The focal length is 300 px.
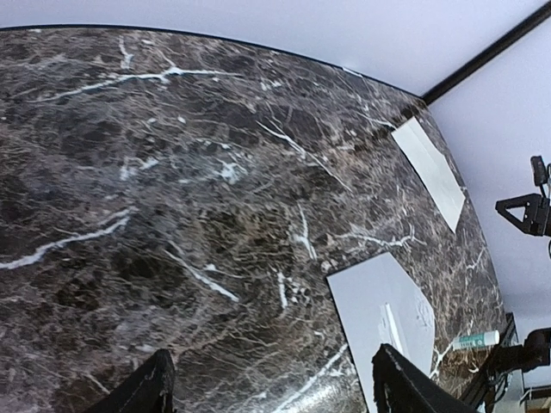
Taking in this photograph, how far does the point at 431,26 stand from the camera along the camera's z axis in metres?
0.52

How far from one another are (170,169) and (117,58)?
17.6cm

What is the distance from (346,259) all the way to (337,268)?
0.02 m

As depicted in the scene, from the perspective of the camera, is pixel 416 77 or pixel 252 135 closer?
pixel 252 135

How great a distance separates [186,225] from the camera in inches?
11.18

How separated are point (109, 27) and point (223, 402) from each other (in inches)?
19.01

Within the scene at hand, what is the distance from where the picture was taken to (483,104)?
0.68m

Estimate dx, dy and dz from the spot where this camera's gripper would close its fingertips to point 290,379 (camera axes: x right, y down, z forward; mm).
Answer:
(21, 124, 180)

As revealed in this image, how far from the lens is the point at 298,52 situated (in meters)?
0.52

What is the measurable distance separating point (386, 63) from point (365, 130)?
0.841ft

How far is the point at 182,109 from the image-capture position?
13.10 inches

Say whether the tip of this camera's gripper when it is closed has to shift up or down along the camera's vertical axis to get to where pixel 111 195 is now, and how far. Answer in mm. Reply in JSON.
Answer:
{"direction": "up", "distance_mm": 66}

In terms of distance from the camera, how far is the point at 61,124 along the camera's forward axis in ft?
0.82

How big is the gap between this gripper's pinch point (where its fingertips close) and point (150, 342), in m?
0.18

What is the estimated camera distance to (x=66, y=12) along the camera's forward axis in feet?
0.95

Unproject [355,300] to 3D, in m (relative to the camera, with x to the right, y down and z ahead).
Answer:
(0.109, 0.116, 0.347)

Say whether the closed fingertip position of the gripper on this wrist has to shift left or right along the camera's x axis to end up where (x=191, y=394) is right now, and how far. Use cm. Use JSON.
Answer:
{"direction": "left", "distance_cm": 7.1}

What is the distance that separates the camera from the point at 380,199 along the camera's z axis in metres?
0.46

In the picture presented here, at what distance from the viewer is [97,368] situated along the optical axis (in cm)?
19.3

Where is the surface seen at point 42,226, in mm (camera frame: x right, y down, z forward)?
(-202, 17, 211)

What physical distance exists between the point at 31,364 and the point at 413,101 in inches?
36.29

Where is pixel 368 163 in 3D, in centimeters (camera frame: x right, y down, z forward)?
(16.9, -7.6, 47.8)

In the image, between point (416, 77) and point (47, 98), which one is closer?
point (47, 98)

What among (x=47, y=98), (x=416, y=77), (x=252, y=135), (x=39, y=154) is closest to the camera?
(x=39, y=154)

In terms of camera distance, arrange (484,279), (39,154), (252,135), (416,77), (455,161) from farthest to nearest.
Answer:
(455,161) > (416,77) > (484,279) > (252,135) > (39,154)

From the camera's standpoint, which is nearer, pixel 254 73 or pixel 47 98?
pixel 47 98

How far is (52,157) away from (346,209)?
1.206 feet
